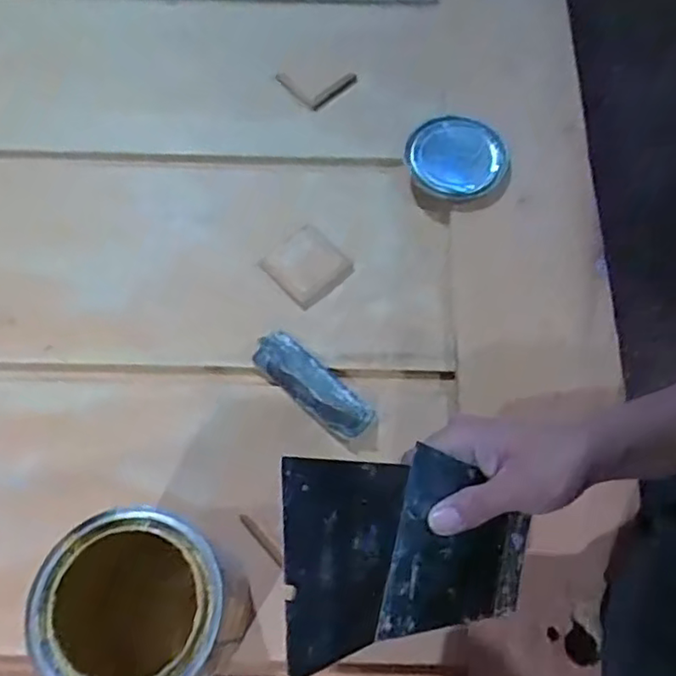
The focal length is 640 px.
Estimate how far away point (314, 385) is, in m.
0.509
